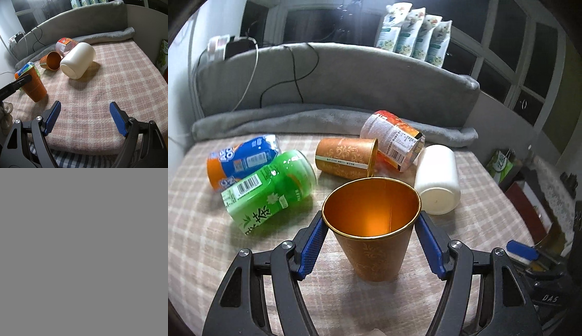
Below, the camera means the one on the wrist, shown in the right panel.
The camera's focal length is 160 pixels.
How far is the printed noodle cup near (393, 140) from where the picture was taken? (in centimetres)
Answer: 25.0 centimetres
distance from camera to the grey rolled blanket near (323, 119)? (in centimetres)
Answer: 31.8 centimetres
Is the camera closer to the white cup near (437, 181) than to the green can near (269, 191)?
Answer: no
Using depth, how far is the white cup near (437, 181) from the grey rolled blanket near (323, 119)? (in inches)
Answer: 10.1 inches
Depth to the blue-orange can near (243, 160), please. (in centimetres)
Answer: 16.7 centimetres
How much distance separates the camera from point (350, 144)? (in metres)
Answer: 0.220 metres
